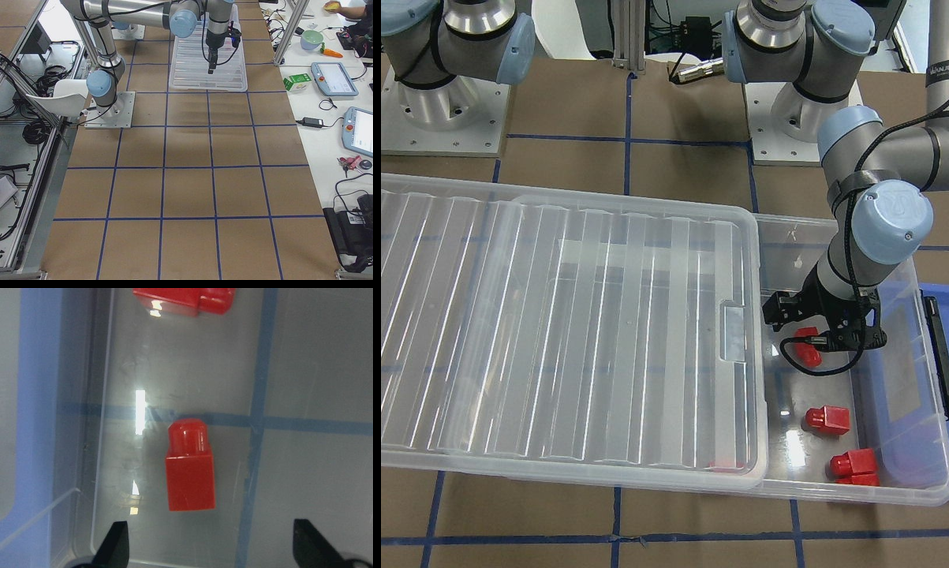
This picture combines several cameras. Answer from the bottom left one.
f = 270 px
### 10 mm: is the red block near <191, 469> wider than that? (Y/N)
Y.

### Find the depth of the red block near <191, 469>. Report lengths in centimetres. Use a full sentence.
From the viewpoint of this photo, the red block near <191, 469> is 16.6 cm away.

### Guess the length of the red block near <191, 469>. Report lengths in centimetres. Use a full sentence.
The actual length of the red block near <191, 469> is close to 5.9 cm.

